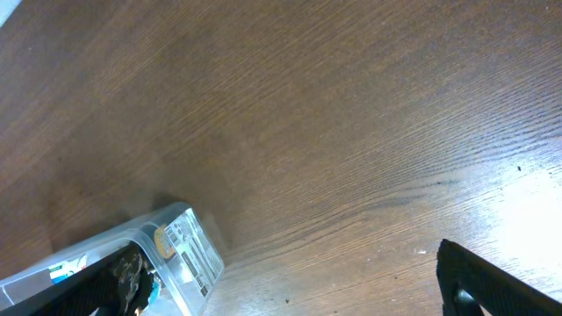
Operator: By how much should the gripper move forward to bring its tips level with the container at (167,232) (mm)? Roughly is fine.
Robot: 160mm
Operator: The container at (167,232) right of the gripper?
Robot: No
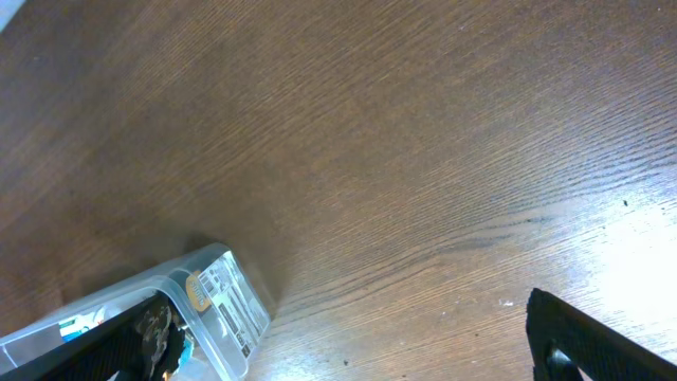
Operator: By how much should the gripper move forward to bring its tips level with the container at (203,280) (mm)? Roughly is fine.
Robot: 162mm
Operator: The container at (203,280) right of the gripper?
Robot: No
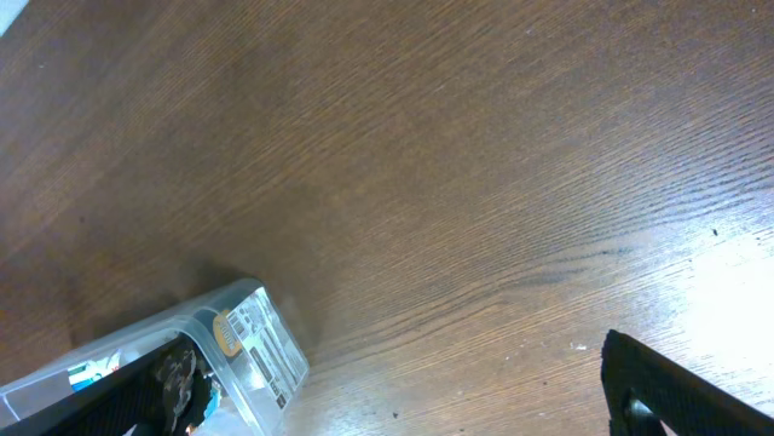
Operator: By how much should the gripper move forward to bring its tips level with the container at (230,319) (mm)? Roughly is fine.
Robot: 161mm
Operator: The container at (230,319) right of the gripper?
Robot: No
